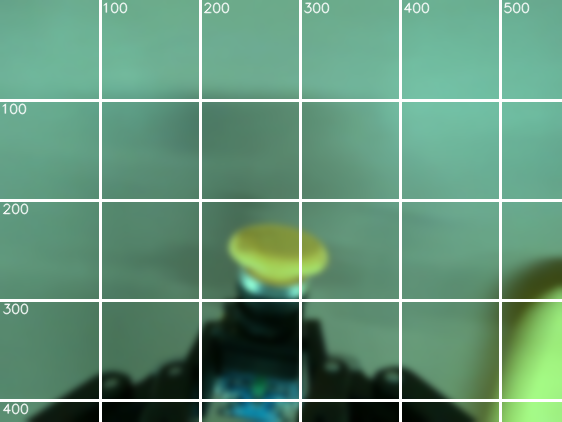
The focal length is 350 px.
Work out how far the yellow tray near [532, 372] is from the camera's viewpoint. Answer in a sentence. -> The yellow tray near [532, 372] appears at a camera distance of 21.9 cm.
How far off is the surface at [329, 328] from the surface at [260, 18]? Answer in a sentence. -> Measured point to point, the surface at [260, 18] and the surface at [329, 328] are 19.7 cm apart.
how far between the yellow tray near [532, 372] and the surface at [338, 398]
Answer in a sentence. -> The estimated distance from the surface at [338, 398] to the yellow tray near [532, 372] is 20.0 cm.
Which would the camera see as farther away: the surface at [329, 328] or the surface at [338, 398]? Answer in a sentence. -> Between the surface at [329, 328] and the surface at [338, 398], the greater distance from the camera belongs to the surface at [329, 328].
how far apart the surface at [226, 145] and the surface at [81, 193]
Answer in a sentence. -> The distance of the surface at [226, 145] from the surface at [81, 193] is about 11.0 cm.
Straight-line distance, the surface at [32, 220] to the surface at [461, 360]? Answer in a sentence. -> Going straight from the surface at [32, 220] to the surface at [461, 360] covers 31.3 cm.
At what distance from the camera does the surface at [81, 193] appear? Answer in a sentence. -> The camera is separated from the surface at [81, 193] by 23.6 cm.
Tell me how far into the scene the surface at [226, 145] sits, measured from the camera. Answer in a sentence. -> The estimated depth of the surface at [226, 145] from the camera is 21.2 cm.
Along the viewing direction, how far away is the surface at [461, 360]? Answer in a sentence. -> The image puts the surface at [461, 360] at a depth of 22.3 cm.
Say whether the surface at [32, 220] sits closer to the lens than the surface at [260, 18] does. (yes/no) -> no
